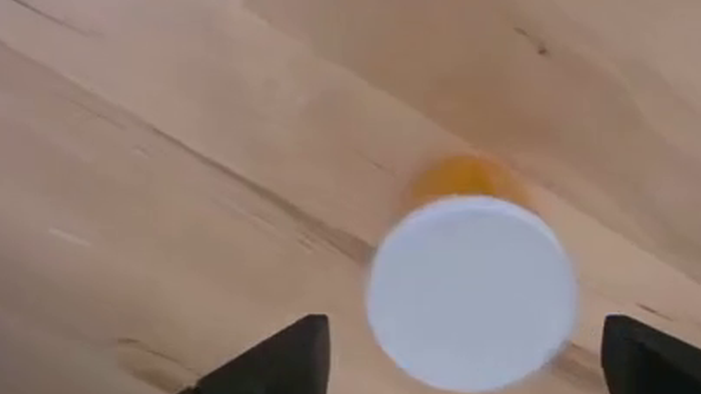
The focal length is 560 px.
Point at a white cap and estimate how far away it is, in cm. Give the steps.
Location: (471, 292)
Edges: (376, 341), (547, 225)
Size in the image = √((547 - 376)² + (341 - 225)²) = 207 px
Real size ≈ 4.5 cm
Distance from the camera = focal length · real size / size in the image = 560 · 4.5 / 207 = 12.2 cm
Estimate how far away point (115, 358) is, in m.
0.207
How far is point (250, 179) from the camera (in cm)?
18.2
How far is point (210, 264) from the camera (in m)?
0.193
